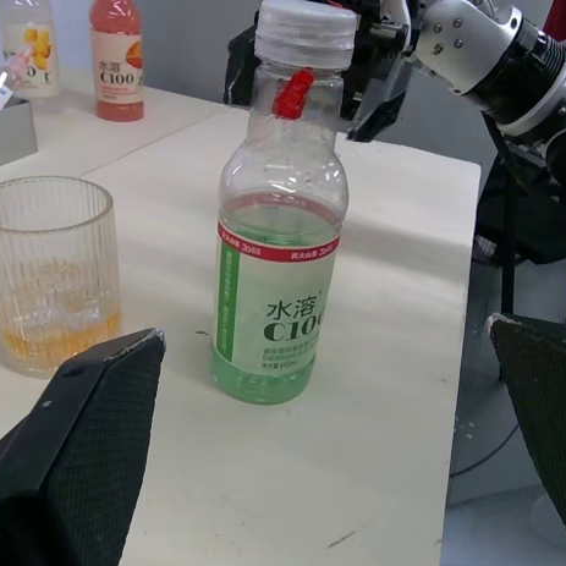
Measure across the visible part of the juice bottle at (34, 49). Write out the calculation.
True span: about 6.2 cm
Edge pixels: (3, 54), (55, 46)
Span in pixels = sqrt((55 - 3)^2 + (54 - 46)^2) = 53 px
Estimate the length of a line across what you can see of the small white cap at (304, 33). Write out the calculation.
True span: about 3.9 cm
Edge pixels: (257, 27), (354, 40)
Span in pixels = sqrt((354 - 257)^2 + (40 - 27)^2) = 98 px
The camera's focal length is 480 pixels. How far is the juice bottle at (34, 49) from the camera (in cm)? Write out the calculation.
Depth = focal length * true span / span in pixels = 480 * 6.2 / 53 = 56.2 cm
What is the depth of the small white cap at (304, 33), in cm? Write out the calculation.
Depth = focal length * true span / span in pixels = 480 * 3.9 / 98 = 19.1 cm
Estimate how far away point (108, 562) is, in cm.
6.9
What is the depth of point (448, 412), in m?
0.286
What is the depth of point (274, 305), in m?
0.237
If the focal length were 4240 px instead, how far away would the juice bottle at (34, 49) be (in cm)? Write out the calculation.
Depth = focal length * true span / span in pixels = 4240 * 6.2 / 53 = 496.0 cm
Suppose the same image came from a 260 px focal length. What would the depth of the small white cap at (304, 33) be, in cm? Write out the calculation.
Depth = focal length * true span / span in pixels = 260 * 3.9 / 98 = 10.3 cm
